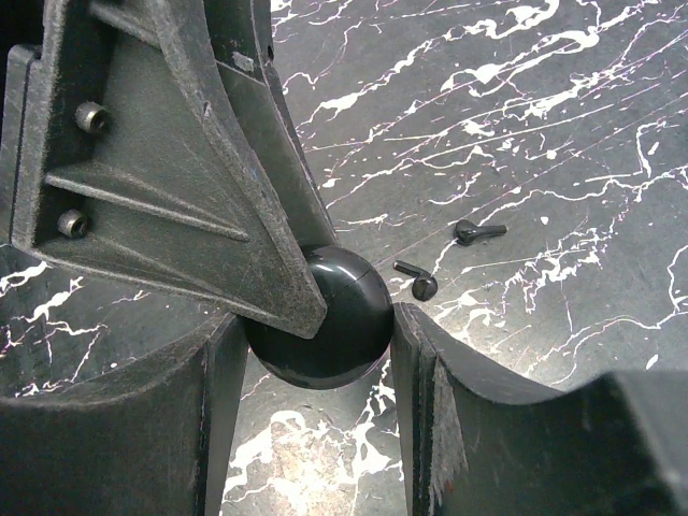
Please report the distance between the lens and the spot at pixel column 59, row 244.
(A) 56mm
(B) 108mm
(B)
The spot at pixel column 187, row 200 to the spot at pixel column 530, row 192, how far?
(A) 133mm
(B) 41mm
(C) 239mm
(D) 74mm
(C)
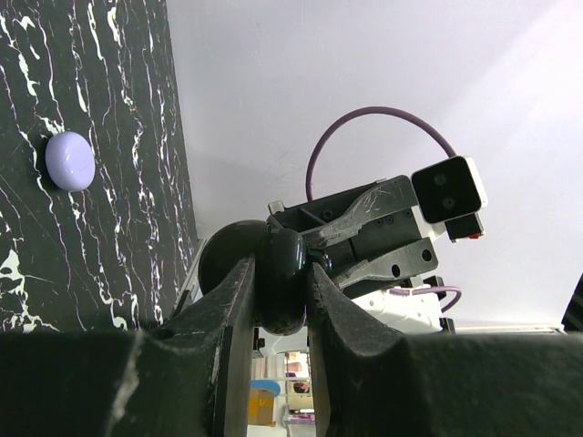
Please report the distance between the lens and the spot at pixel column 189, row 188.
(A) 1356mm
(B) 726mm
(B)
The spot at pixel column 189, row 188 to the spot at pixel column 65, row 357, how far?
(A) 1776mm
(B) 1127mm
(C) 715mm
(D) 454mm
(C)
